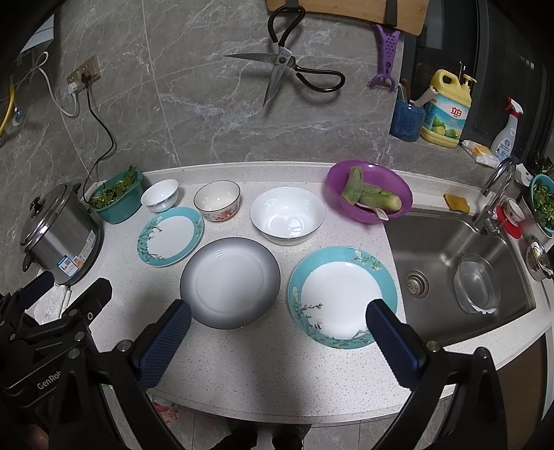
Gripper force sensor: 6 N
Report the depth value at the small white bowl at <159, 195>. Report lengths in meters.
Roughly 0.511m from the viewpoint.
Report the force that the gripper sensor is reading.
The gripper force sensor is reading 6 N.
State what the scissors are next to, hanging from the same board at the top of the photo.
The scissors are hanging next to a purple peeler-like tool.
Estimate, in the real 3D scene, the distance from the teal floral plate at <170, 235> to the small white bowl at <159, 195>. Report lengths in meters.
About 0.144m.
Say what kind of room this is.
A kitchen
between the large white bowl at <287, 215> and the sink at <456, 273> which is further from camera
The sink is the more distant one.
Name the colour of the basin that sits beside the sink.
Purple
